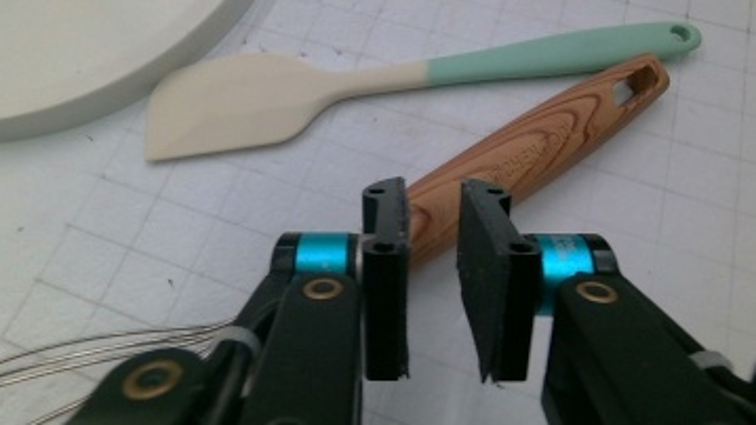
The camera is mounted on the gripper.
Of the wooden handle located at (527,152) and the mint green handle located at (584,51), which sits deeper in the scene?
The mint green handle
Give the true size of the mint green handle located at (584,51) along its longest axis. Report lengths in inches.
Approximately 4.1 inches
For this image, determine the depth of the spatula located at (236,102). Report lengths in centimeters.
Approximately 16.8 centimeters
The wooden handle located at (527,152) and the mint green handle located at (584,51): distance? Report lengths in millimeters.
Approximately 58 millimeters
